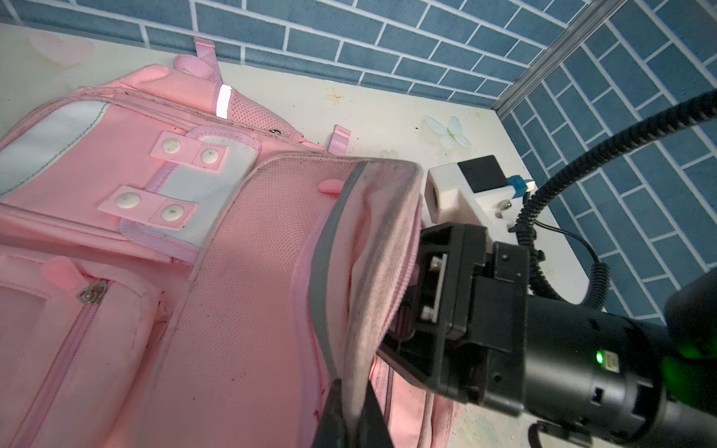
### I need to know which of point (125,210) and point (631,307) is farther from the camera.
Point (631,307) is deeper.

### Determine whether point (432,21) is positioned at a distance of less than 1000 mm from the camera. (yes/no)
yes

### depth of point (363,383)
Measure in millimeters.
Maybe 78 mm.

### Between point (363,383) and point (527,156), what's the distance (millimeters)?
Approximately 782 mm.

